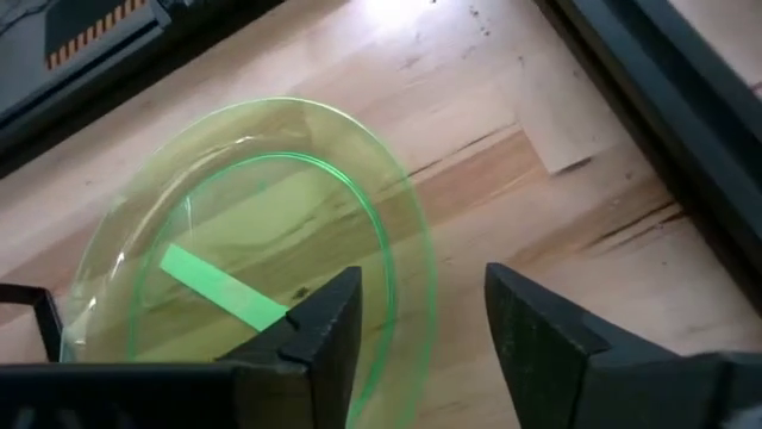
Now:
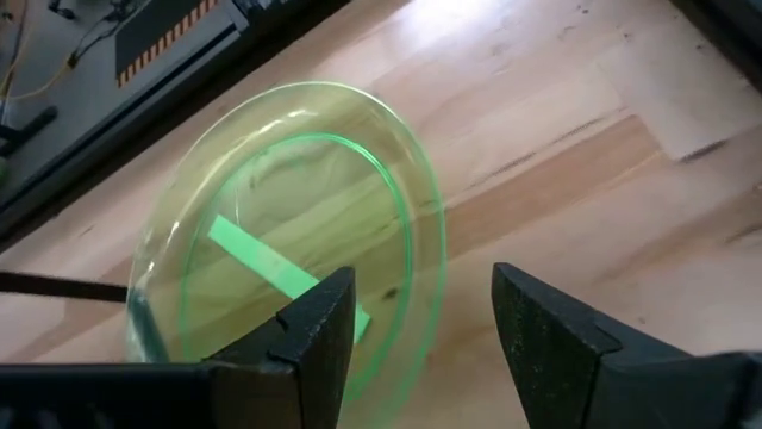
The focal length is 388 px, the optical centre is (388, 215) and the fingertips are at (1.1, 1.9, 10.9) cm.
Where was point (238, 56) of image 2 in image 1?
[162, 51]
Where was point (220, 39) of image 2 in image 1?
[143, 33]
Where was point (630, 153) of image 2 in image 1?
[516, 165]
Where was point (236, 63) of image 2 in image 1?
[160, 58]
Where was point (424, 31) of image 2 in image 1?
[346, 40]
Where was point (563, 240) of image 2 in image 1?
[459, 241]
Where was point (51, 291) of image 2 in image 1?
out of view
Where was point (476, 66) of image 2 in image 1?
[392, 76]
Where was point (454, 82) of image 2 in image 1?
[371, 91]
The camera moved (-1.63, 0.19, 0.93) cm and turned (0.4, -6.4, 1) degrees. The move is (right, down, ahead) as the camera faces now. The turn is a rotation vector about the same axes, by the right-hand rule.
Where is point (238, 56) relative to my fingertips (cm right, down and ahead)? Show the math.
Match in image 1: (162, 51)
Lens distortion: small
Without the rotation = (162, 51) rotated by (-0.4, 6.4, -1) degrees = (215, 67)
Disparity in x = 215 − 238 = -23 px
Pixels from centre = 215 − 388 = -173 px
Depth = (focal length × move right − pixels from centre × move ahead) / disparity = (388 × (-1.63) − (-173) × 0.93) / (-23) = (-632.44 − (-160.89)) / (-23) = -471.55 / (-23) = 20.5 cm
Right of the camera = (x − centre x) × depth / focal length = (238 − 388) × 20.5 / 388 = -7.9 cm
Down from the camera = (y − centre y) × depth / focal length = (56 − 215) × 20.5 / 388 = -8.4 cm
From the fingertips = (right, down, depth) − fingertips = (-7.9, -8.4, 20.5) − (1.1, 1.9, 10.9) = (-9.0, -10.3, 9.6) cm
Between the fingers? no
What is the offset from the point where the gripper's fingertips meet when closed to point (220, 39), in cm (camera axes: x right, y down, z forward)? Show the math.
Match in image 1: (143, 33)
Lens distortion: small
Without the rotation = (143, 33) rotated by (-0.4, 6.4, -1) degrees = (198, 51)
Disparity in x = 198 − 220 = -22 px
Pixels from centre = 198 − 388 = -190 px
Depth = (focal length × move right − pixels from centre × move ahead) / disparity = (388 × (-1.63) − (-190) × 0.93) / (-22) = (-632.44 − (-176.7)) / (-22) = -455.74 / (-22) = 20.7 cm
Right of the camera ≈ -9.1 cm
Down from the camera ≈ -9.5 cm
From the fingertips = (right, down, depth) − fingertips = (-9.1, -9.5, 20.7) − (1.1, 1.9, 10.9) = (-10.2, -11.4, 9.8) cm
Between the fingers? no
